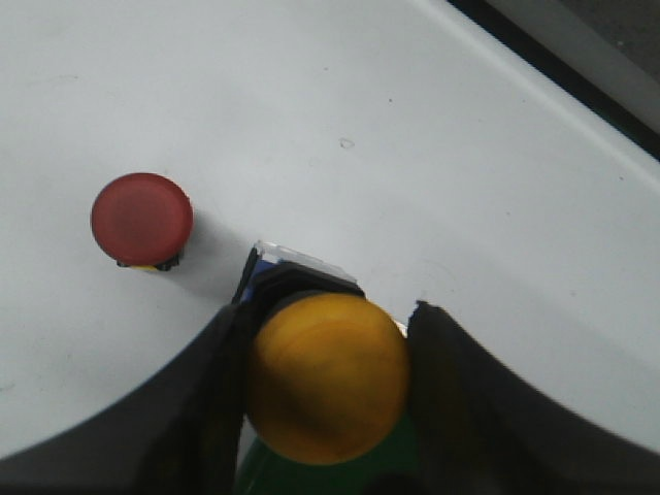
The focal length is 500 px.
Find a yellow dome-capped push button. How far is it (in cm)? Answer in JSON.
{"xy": [328, 390], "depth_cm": 11.2}
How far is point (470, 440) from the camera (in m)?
0.085
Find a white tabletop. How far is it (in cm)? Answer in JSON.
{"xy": [433, 155], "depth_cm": 32.0}
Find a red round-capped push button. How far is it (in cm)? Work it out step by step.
Position in the image: (140, 219)
Edge pixels: (137, 267), (146, 173)
Size in pixels = √((146 - 137)² + (267 - 173)²) = 94 px
Real size ≈ 3.8 cm
Depth = focal length × real size / size in pixels = 500 × 3.8 / 94 = 20.2 cm
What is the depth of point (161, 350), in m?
0.272
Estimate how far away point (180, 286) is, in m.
0.277
